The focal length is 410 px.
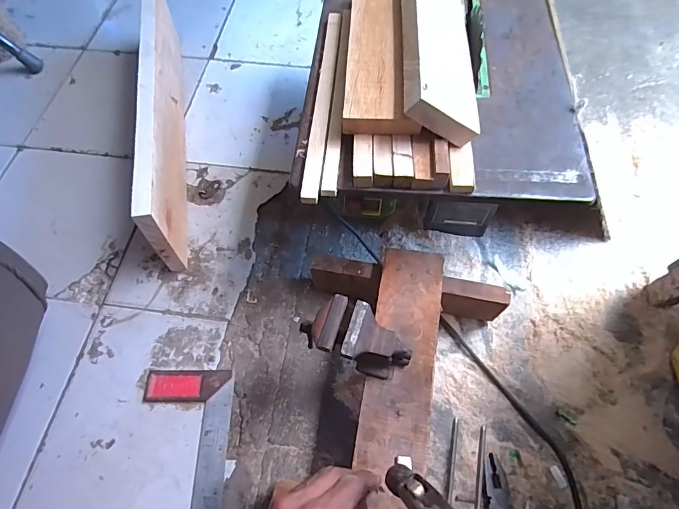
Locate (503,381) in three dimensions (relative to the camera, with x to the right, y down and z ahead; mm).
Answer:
(232, 180, 581)

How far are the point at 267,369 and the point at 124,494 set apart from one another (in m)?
0.232

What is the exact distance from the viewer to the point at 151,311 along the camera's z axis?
2.068 feet

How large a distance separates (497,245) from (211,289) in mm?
475

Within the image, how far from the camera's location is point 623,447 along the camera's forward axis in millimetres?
541

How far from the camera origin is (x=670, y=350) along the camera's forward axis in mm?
584

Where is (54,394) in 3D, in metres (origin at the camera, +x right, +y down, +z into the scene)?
(-0.405, 0.199, 0.570)

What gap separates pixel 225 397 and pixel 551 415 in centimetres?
44.7

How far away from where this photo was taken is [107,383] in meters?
0.582

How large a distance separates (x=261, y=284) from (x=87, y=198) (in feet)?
1.246

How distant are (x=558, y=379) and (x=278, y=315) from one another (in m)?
0.417

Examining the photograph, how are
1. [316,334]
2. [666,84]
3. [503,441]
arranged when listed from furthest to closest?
[666,84] > [503,441] > [316,334]

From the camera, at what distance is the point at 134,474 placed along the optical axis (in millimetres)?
523

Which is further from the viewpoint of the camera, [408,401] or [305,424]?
[305,424]

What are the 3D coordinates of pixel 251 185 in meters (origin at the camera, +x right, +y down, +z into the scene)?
(-0.163, -0.128, 0.746)

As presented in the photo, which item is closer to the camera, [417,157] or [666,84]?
[417,157]

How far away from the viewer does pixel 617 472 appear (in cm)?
52.6

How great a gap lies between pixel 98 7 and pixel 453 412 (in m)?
1.212

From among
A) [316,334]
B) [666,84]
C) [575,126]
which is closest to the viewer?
[316,334]

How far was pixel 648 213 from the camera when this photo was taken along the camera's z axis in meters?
0.704

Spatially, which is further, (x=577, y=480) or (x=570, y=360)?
(x=570, y=360)

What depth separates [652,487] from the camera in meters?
0.519

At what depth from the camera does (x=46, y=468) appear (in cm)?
52.6
